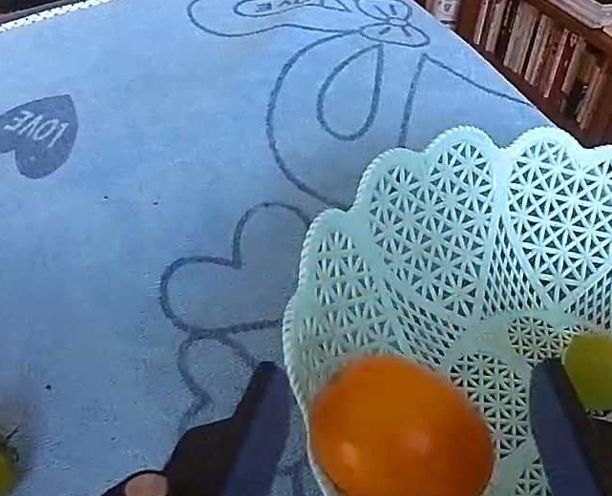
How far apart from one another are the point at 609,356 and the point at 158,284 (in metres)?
0.18

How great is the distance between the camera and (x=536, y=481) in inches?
7.24

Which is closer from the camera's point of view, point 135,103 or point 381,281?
point 381,281

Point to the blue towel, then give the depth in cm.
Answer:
(81,215), 27.1 cm

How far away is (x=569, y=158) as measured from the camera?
239mm

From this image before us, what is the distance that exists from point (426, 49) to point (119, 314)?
0.26 meters

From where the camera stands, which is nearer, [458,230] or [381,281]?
[381,281]

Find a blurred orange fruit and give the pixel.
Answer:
[402, 437]

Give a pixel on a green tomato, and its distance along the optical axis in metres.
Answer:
(599,372), 0.189 metres

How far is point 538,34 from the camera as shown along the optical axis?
5.162 ft

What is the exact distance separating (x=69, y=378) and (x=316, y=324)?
0.373ft

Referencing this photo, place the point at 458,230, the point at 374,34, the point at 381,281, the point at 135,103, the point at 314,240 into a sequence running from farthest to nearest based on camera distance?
1. the point at 374,34
2. the point at 135,103
3. the point at 458,230
4. the point at 381,281
5. the point at 314,240

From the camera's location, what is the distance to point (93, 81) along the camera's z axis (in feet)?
1.12

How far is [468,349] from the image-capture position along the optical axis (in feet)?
0.73

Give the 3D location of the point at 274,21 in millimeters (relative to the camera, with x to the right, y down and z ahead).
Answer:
(-25, -152, 378)

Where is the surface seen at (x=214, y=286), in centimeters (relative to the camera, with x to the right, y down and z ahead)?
(-3.9, 1.6, 24.7)

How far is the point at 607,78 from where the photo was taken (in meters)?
1.38

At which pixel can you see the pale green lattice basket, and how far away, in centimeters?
(511, 215), 24.3 centimeters

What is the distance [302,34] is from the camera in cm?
36.5

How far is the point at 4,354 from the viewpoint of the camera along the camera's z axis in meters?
0.22

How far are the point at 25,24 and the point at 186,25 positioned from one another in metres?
0.14
